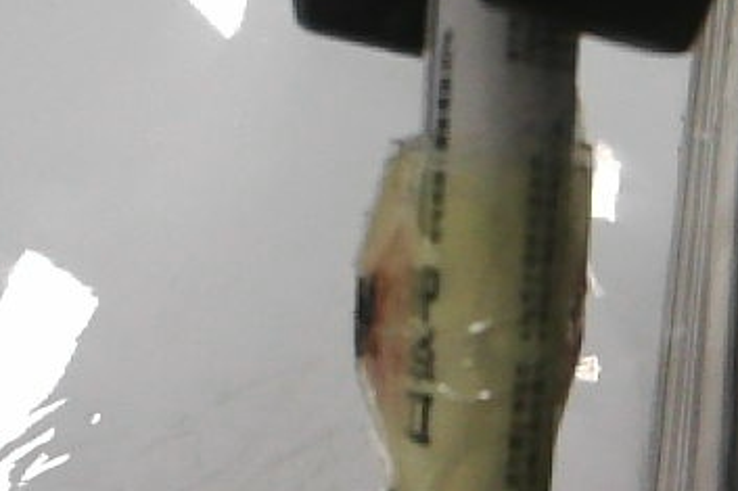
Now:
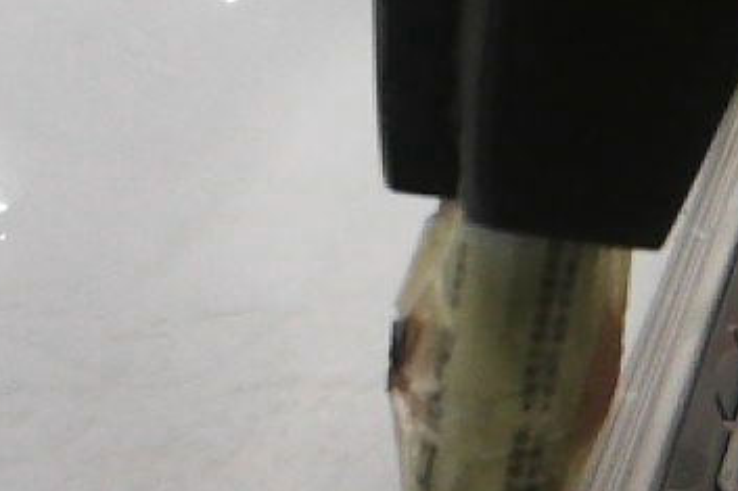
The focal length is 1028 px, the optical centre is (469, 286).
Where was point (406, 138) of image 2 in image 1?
moved
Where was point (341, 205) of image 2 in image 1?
[328, 239]
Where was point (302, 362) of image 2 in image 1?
[332, 412]
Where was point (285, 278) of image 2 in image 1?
[292, 333]
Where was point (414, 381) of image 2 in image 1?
moved
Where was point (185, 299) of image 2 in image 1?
[199, 390]
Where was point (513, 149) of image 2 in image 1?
moved
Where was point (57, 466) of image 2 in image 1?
out of view
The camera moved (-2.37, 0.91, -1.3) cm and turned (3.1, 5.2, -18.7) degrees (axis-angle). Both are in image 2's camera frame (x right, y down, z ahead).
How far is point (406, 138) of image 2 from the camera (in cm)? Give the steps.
Match in image 1: it moved, so can't triangulate
Estimated depth ≈ 12.1 cm
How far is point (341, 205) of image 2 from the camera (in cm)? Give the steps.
Match in image 1: (328, 239)
Lens distortion: small
Corrected for the turn = (328, 239) rotated by (-3.1, -5.2, 18.7) degrees = (247, 235)
Parallax in x = 247 - 341 = -94 px
Pixels from centre = 247 - 469 = -222 px
Depth = (focal length × move right - pixels from centre × move ahead) / parallax = (1028 × (-2.37) - (-222) × (-1.3)) / (-94) = (-2436.36 - 288.6) / (-94) = -2724.96 / (-94) = 29.0 cm
